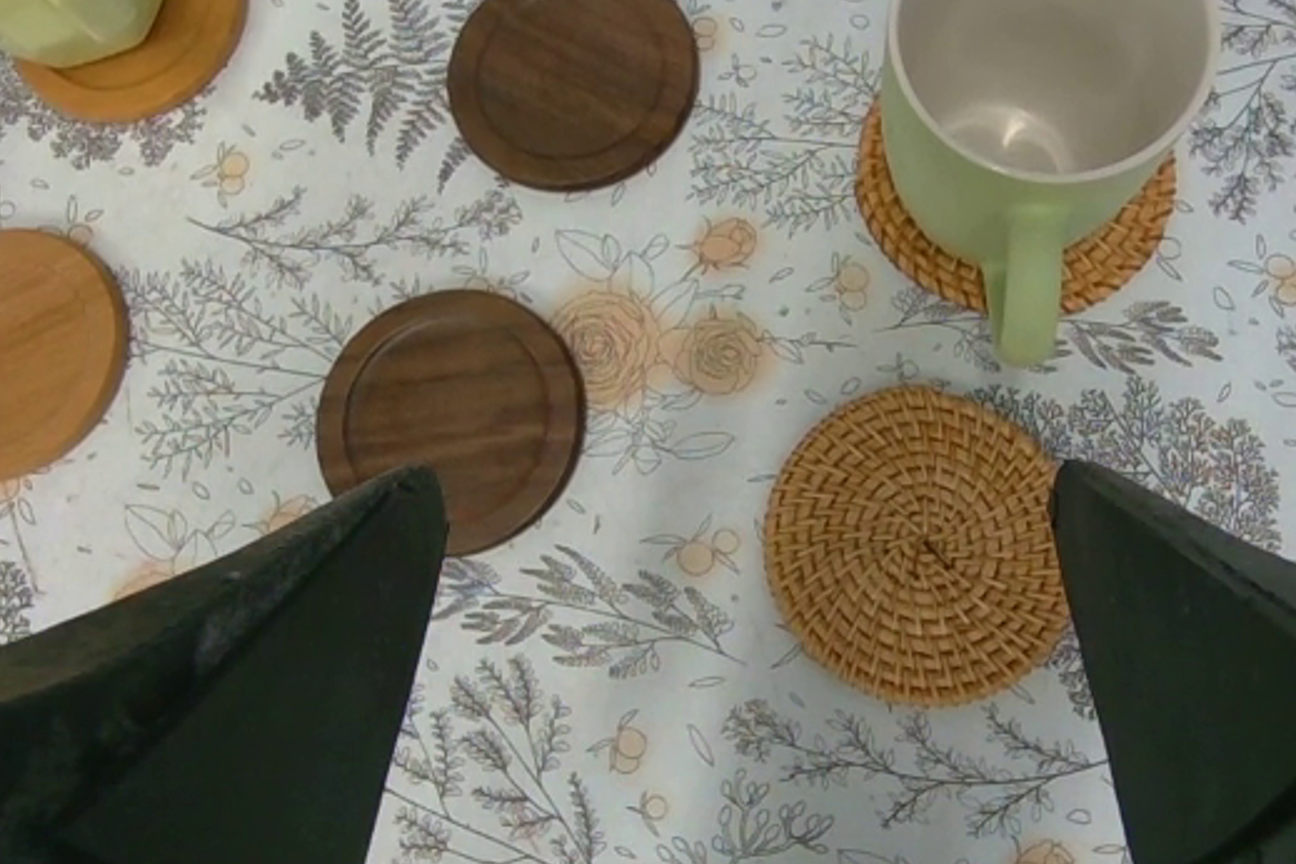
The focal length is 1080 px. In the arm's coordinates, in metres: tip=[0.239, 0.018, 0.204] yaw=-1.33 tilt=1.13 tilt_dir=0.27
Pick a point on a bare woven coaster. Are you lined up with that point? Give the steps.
Bare woven coaster: pixel (907, 523)
Going straight down, the gripper lands at: (795, 572)
Gap right in the picture ~ 0.036 m
Gap up in the picture ~ 0.015 m
Picture right, in the arm's axes = (cos(yaw), sin(yaw)) = (cos(-1.33), sin(-1.33)) = (0.238, -0.971)
Picture up, in the arm's axes = (-sin(yaw), cos(yaw)) = (0.971, 0.238)
Move = gap right * picture right + gap up * picture up = 0.036 * (0.238, -0.971) + 0.015 * (0.971, 0.238) = (0.023, -0.031) m
Goal = tip + move = (0.239, 0.018) + (0.023, -0.031) = (0.262, -0.013) m
Length of the move = sqrt(0.023**2 + (-0.031)**2) = 0.039 m
Lined up (within 0.02 m)? 0.039 >= 0.02, so no
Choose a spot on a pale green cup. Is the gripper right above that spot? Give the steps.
Pale green cup: pixel (1055, 18)
Going straight down, the gripper lands at: (795, 572)
Gap right in the picture ~ 0.080 m
Gap up in the picture ~ 0.152 m
Picture right, in the arm's axes = (cos(yaw), sin(yaw)) = (cos(-1.33), sin(-1.33)) = (0.238, -0.971)
Picture up, in the arm's axes = (-sin(yaw), cos(yaw)) = (0.971, 0.238)
Move = gap right * picture right + gap up * picture up = 0.080 * (0.238, -0.971) + 0.152 * (0.971, 0.238) = (0.167, -0.042) m
Goal = tip + move = (0.239, 0.018) + (0.167, -0.042) = (0.406, -0.024) m
Length of the move = sqrt(0.167**2 + (-0.042)**2) = 0.172 m
Lined up (within 0.02 m)? 0.172 >= 0.02, so no
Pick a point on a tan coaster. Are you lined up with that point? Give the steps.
Tan coaster: pixel (143, 81)
Going straight down, the gripper lands at: (795, 572)
Gap right in the picture ~ -0.236 m
Gap up in the picture ~ 0.179 m
Picture right, in the arm's axes = (cos(yaw), sin(yaw)) = (cos(-1.33), sin(-1.33)) = (0.238, -0.971)
Picture up, in the arm's axes = (-sin(yaw), cos(yaw)) = (0.971, 0.238)
Move = gap right * picture right + gap up * picture up = -0.236 * (0.238, -0.971) + 0.179 * (0.971, 0.238) = (0.118, 0.272) m
Goal = tip + move = (0.239, 0.018) + (0.118, 0.272) = (0.357, 0.290) m
Length of the move = sqrt(0.118**2 + 0.272**2) = 0.296 m
Lined up (within 0.02 m)? 0.296 >= 0.02, so no
